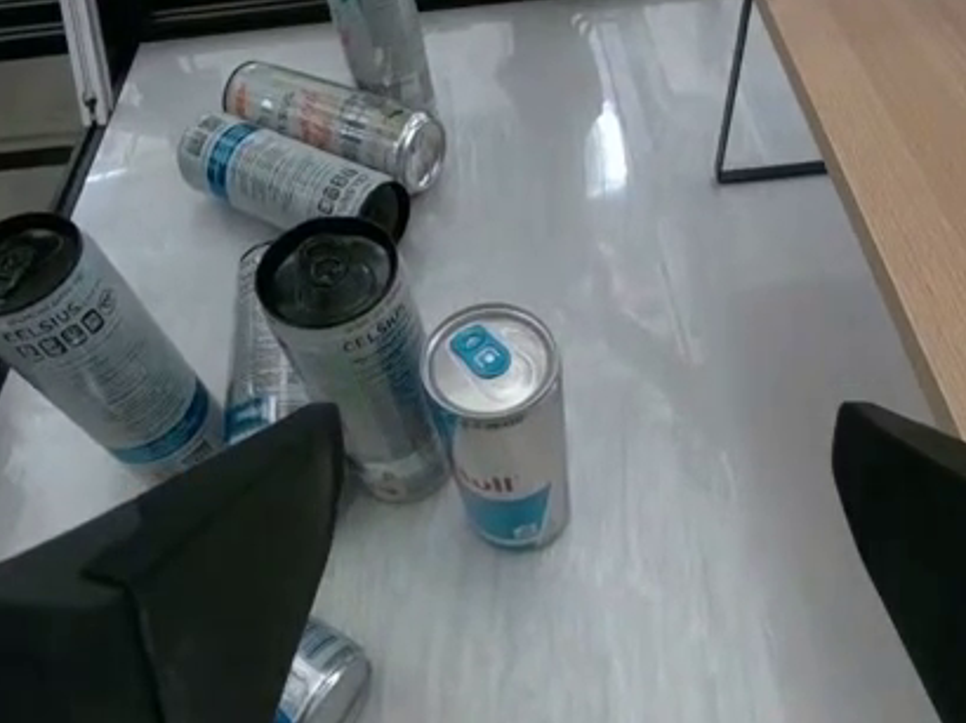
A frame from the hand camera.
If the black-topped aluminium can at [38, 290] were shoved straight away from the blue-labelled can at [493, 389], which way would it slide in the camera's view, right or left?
left
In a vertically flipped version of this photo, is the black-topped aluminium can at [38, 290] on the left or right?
left
